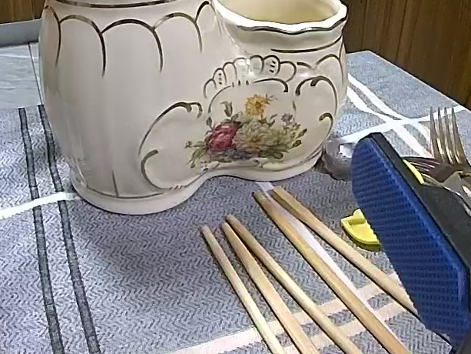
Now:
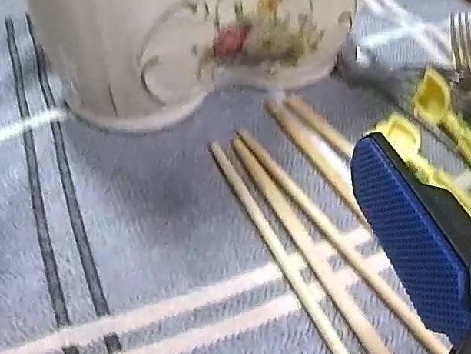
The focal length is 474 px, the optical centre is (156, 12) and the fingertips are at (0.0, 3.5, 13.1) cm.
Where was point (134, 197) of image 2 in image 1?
[131, 269]
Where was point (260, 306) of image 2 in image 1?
out of view
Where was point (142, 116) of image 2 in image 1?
[141, 200]
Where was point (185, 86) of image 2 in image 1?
[180, 176]
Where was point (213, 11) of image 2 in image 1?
[206, 111]
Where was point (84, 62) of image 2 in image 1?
[91, 151]
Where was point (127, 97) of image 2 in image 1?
[128, 183]
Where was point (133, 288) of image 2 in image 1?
[126, 344]
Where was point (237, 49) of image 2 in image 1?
[228, 144]
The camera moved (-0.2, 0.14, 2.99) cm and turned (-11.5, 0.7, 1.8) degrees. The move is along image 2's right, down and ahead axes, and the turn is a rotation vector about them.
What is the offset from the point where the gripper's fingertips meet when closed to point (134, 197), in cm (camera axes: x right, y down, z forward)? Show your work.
In image 1: (131, 269)
Lens distortion: too large to triangulate
Estimated depth ~ 18.8 cm
Right of the camera ~ -0.9 cm
Down from the camera ~ 7.8 cm
Offset = (right, down, depth) - fingertips = (-0.9, 7.8, 18.8) - (0.0, 3.5, 13.1) = (-0.9, 4.3, 5.7) cm
Would the fingertips close on that exact spot? no
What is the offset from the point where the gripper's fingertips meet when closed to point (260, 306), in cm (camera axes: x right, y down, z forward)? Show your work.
In image 1: out of view, so can't triangulate
Estimated depth ~ 14.1 cm
Right of the camera ~ 3.7 cm
Down from the camera ~ 10.4 cm
Offset = (right, down, depth) - fingertips = (3.7, 10.4, 14.1) - (0.0, 3.5, 13.1) = (3.7, 6.9, 1.0) cm
Would the fingertips close on that exact spot? no
